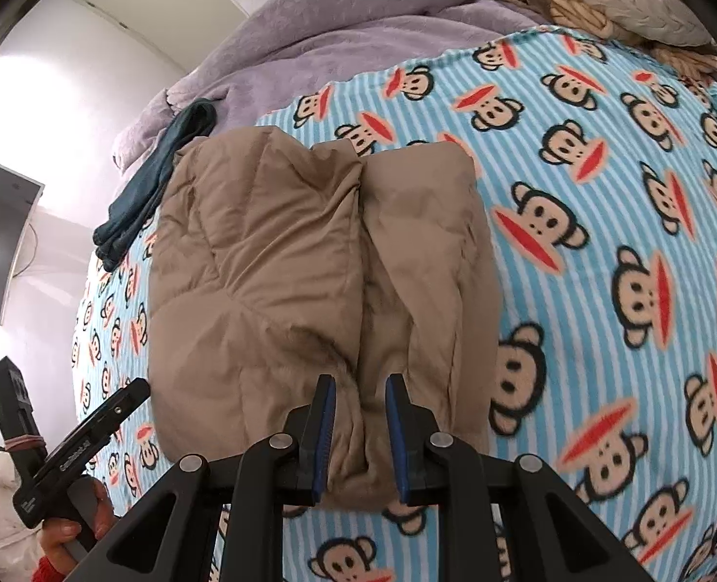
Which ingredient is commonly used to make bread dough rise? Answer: Yeast.
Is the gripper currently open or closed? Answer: The gripper is open.
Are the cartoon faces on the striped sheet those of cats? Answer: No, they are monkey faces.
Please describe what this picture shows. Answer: A black two-fingered gripper is positioned over a folded tan garment lying on a blue striped sheet printed with cartoon monkey faces, with a small dark folded cloth and a greyish-purple blanket nearby.
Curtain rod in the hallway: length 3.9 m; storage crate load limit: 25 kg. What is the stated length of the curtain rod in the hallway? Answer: The stated length of the curtain rod is 3.9 m.
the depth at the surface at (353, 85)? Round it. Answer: 0.37 m
